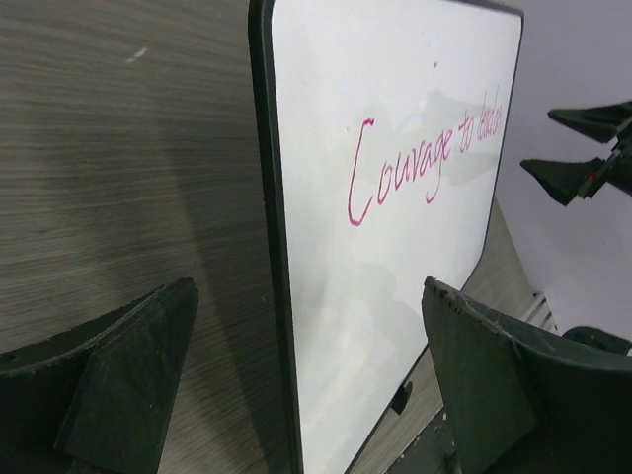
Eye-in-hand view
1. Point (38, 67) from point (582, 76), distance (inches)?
My estimate is 31.7in.
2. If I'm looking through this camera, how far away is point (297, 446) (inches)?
Its depth is about 7.9in.
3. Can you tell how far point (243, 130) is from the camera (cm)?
It's 33.4cm away.
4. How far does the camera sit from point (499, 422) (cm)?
Close to 8.7cm.
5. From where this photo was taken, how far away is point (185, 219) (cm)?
It's about 27.0cm away.
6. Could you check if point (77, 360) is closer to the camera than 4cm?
no
